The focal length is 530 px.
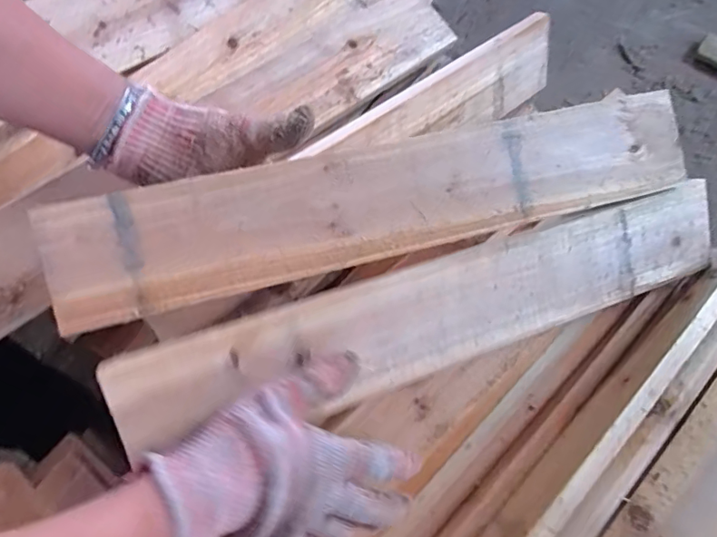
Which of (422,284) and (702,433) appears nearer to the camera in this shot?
(422,284)

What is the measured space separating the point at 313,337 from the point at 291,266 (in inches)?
2.09

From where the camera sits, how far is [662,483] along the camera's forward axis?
427mm

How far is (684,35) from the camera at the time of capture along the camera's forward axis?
1.031m

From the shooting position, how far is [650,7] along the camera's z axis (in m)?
1.085

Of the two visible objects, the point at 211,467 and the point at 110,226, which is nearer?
the point at 211,467

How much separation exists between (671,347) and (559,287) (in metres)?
0.106

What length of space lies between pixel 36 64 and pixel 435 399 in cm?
37.1

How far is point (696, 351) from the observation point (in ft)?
1.425

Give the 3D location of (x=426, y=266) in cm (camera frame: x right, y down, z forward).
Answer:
(5.1, -0.2, 39.3)

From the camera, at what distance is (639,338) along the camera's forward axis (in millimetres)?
468

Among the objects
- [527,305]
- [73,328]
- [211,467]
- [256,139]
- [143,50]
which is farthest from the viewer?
[143,50]

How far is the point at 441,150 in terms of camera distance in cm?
39.8

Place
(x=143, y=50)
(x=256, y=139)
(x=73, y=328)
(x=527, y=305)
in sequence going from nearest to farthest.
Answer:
(x=73, y=328), (x=256, y=139), (x=527, y=305), (x=143, y=50)

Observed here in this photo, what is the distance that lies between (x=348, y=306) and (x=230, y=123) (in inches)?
6.24

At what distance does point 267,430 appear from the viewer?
1.052 ft

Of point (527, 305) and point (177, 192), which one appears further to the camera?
point (527, 305)

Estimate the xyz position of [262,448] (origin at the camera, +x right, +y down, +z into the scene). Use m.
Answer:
(-0.058, 0.108, 0.315)

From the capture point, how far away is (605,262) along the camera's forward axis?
17.48 inches

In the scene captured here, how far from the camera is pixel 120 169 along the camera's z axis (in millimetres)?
388

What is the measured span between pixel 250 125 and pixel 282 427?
213mm

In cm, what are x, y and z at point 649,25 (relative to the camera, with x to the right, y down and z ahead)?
(59.5, -49.7, 107.4)

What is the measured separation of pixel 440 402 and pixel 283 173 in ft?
0.740
